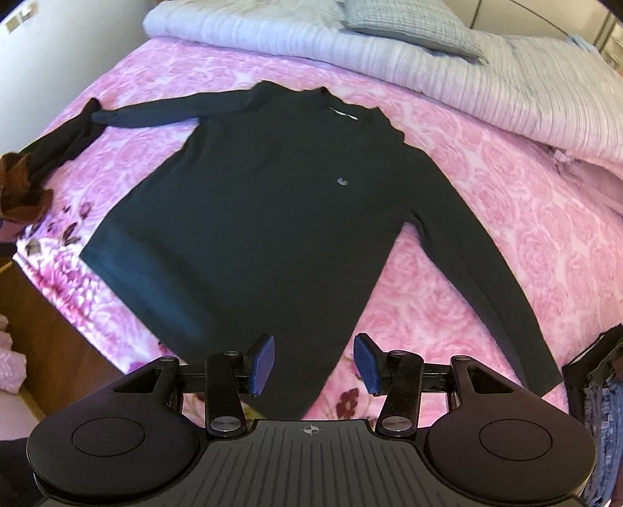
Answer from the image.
[request] I need to know if the surface at x=267, y=256 is closer than 25 cm to the camera.
[reply] nope
[request] Would you say the surface at x=145, y=78 sits under 50 cm away from the camera?
[reply] nope
[request] How much is the distance from the surface at x=158, y=271 to the surface at x=267, y=256 (cm)? Just the number.
[reply] 18.7
[request] Give me the depth of the surface at x=120, y=225. Measure in cm. Just the number.
[reply] 47.2
[request] What's the distance from my viewpoint to the surface at x=158, y=271 (cm)? Just the number.
[reply] 44.6
[request] How far is the surface at x=78, y=224 from me, looking through this camera (cm)? Just the number.
[reply] 49.2
